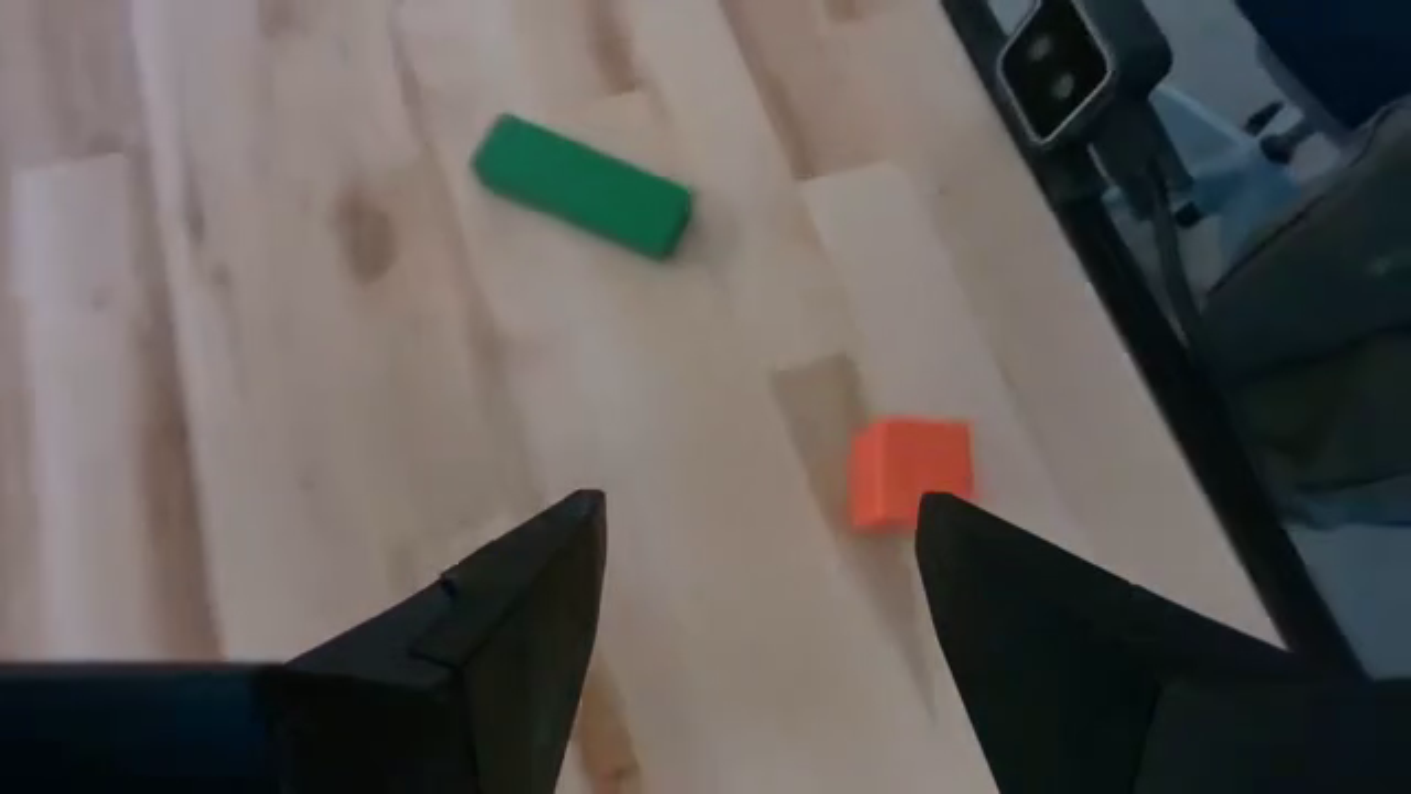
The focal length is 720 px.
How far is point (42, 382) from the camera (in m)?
0.220
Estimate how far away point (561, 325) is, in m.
0.242
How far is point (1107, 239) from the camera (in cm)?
27.0
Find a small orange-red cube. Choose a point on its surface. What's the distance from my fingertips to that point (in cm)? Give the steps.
Where the fingertips would meet: at (776, 528), depth ≈ 11.0 cm
Small orange-red cube: at (909, 464), depth ≈ 21.3 cm
Ahead = object depth - fingertip depth = 21.3 - 11.0 = 10.3 cm
Right of the fingertips ≈ 4.9 cm
Down from the fingertips ≈ -0.1 cm
Distance = √(ahead² + right² + down²) = √(10.3² + 4.9² + (-0.1)²) = 11.4 cm
